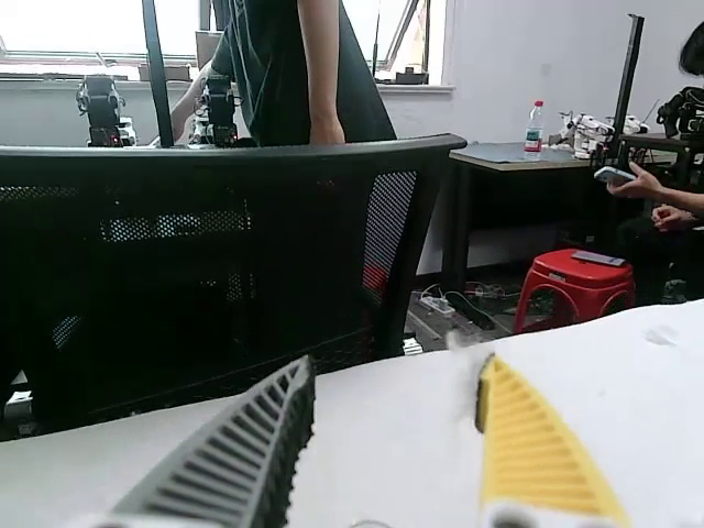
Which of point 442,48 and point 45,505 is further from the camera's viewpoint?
point 442,48

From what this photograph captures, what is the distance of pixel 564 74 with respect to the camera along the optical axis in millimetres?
2446

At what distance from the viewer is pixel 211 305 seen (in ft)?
1.922

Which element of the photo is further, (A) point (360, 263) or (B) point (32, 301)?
(A) point (360, 263)

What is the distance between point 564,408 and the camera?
39.2cm

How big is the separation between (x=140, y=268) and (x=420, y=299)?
2004 millimetres

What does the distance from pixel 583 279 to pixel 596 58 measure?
151.7 centimetres

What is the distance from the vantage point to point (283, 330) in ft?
2.084

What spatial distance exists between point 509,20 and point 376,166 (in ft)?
7.012

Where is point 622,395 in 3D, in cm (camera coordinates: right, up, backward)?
(21.9, -10.4, -40.5)

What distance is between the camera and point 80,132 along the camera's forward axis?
6.367 feet

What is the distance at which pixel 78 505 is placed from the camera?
1.011 ft

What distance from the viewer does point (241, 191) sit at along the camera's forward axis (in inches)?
20.64

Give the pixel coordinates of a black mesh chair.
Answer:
(221, 265)

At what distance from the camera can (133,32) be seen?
1.973m

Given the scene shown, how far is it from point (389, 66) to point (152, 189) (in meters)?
2.156

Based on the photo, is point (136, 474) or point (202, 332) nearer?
point (136, 474)

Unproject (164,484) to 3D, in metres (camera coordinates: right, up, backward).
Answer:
(-0.030, -0.035, -0.080)
